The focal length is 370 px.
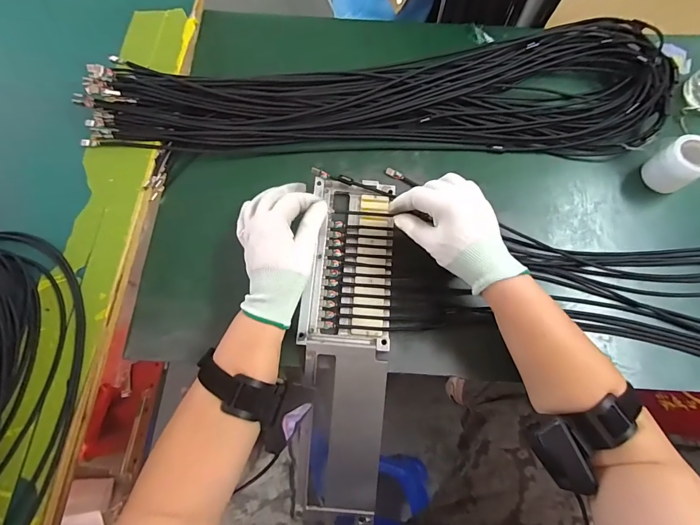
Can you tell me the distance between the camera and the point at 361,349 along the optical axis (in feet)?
1.29

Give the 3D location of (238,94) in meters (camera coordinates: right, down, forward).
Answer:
(-0.142, -0.213, 0.471)

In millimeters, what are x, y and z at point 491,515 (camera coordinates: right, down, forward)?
(153, 274, 401)

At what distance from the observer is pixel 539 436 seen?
31.6cm

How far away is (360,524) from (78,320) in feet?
1.23

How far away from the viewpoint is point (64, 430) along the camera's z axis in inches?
14.28

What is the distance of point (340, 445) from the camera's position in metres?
0.40

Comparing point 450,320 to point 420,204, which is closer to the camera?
point 420,204

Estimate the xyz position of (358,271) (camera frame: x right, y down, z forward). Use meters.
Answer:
(0.010, 0.010, 0.426)

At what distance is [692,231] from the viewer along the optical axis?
447 mm

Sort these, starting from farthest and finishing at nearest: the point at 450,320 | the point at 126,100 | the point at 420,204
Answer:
the point at 126,100 → the point at 450,320 → the point at 420,204

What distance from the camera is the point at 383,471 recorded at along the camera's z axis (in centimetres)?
85.5

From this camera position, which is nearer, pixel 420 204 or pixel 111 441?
pixel 420 204

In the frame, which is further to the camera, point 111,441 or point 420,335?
point 111,441

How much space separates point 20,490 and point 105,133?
1.266 ft

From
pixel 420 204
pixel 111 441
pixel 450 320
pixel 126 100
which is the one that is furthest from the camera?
pixel 111 441

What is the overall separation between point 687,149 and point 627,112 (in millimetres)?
79

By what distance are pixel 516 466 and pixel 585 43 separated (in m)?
0.54

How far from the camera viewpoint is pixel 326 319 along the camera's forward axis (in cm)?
40.5

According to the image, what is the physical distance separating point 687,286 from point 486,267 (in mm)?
278

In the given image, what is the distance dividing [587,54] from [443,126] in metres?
0.22

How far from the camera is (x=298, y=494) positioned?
0.41 m

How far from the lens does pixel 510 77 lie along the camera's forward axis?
1.621ft
